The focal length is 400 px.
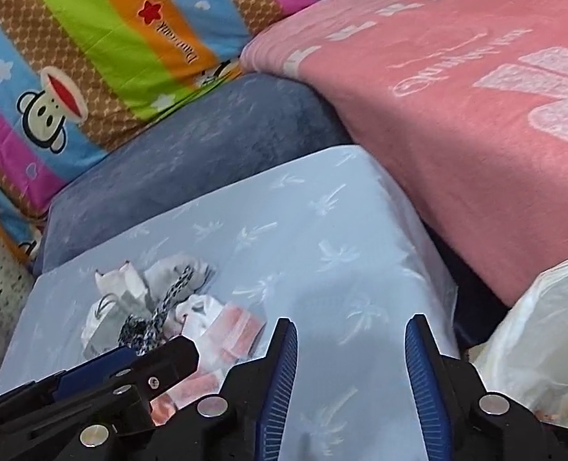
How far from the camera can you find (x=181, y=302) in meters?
0.433

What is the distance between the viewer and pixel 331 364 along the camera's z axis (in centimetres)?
30.1

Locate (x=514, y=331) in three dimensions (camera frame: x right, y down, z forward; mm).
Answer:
(155, 70, 233)

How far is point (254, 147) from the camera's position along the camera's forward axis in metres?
0.793

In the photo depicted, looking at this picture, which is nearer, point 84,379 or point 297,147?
point 84,379

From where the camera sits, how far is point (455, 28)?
0.618 metres

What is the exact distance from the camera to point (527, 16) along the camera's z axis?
0.559 meters

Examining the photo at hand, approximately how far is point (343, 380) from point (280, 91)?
68.8 centimetres

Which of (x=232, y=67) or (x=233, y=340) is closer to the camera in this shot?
(x=233, y=340)

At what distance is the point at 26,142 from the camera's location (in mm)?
882

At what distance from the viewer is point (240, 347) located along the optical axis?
1.099 ft

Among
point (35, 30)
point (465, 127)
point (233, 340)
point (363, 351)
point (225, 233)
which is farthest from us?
point (35, 30)

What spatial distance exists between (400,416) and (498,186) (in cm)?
27.1

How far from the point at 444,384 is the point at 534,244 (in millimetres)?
355

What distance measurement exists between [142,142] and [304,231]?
2.409 ft

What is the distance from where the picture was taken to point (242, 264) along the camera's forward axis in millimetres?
440

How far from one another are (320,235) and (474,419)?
0.350 m

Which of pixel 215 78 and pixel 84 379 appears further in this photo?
pixel 215 78

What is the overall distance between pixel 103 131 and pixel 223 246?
72.7cm

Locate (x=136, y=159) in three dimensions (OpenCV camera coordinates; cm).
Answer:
(-36.8, -17.2, 92.7)

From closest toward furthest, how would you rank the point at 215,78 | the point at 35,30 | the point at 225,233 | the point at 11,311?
the point at 225,233
the point at 35,30
the point at 11,311
the point at 215,78

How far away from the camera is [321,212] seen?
0.449m

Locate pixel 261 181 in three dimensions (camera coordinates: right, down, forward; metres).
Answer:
(-0.032, -0.069, 0.559)
